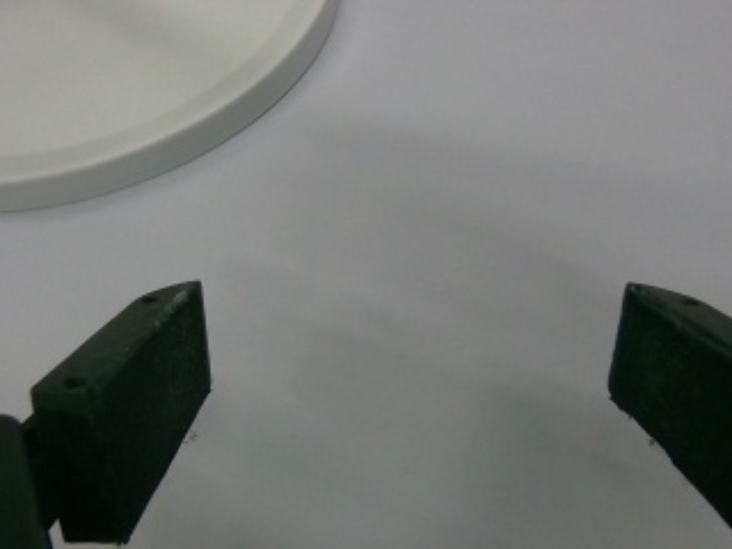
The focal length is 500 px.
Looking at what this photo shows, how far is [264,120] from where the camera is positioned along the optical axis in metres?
0.155

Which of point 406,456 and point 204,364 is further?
point 406,456

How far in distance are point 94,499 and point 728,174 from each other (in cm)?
17.8

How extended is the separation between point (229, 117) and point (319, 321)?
6.9 cm

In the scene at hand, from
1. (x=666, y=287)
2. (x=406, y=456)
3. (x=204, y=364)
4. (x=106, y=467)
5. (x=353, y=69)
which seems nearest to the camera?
(x=106, y=467)

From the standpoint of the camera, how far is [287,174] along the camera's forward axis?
14.6cm

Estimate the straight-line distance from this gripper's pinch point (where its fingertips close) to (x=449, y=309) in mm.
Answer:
20

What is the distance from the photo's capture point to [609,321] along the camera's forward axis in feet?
0.418

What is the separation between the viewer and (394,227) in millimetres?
138

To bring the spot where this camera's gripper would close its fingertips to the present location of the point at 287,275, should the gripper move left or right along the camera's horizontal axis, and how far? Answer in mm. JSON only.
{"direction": "left", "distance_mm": 29}

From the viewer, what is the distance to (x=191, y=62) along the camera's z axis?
0.511ft

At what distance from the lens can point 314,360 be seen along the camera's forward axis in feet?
0.397

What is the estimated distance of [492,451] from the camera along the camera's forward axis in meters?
0.112

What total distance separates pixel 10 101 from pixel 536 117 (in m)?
0.162

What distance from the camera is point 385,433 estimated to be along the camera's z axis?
11.4cm

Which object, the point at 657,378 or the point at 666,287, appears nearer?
the point at 657,378

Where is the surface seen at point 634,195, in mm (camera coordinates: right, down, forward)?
(79, -23, 145)

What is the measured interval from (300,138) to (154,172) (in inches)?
1.73

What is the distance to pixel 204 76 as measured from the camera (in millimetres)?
153

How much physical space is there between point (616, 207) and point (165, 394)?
129mm

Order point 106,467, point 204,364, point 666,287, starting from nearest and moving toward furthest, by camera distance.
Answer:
point 106,467
point 204,364
point 666,287

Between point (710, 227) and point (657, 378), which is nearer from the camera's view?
point (657, 378)

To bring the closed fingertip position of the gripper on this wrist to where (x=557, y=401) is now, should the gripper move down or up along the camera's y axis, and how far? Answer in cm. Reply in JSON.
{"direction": "down", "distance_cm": 2.4}

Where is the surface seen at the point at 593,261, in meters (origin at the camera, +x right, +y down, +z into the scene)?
(0.062, -0.003, 0.135)

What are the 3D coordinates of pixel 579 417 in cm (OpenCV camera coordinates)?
(5.0, 3.4, 11.6)

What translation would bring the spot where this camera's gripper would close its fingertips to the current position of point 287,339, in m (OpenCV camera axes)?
(-0.028, 0.010, 0.011)

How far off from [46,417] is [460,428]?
0.274 ft
